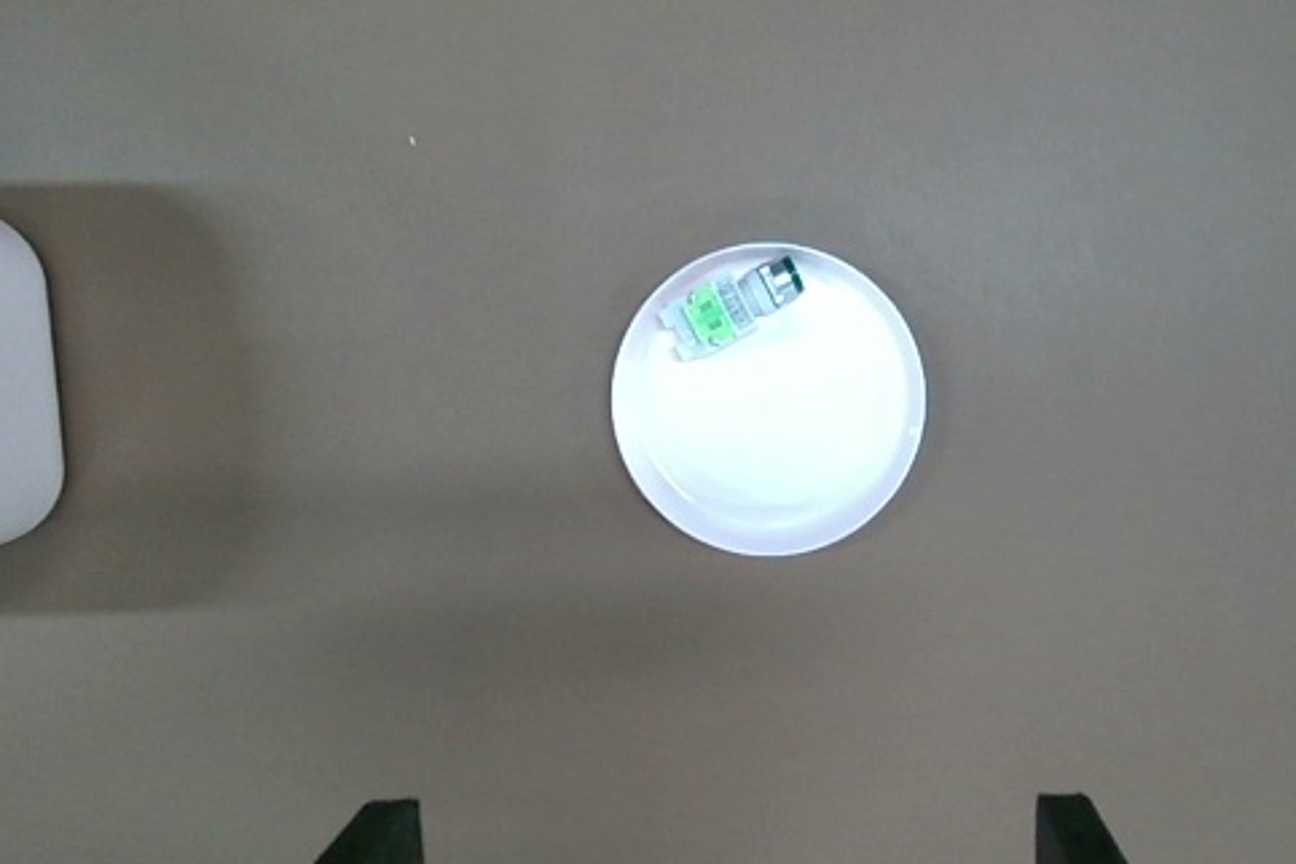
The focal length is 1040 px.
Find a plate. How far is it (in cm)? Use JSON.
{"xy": [771, 446], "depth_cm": 62.7}
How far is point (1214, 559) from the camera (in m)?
0.641
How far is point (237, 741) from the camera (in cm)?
64.8
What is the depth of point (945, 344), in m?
0.626
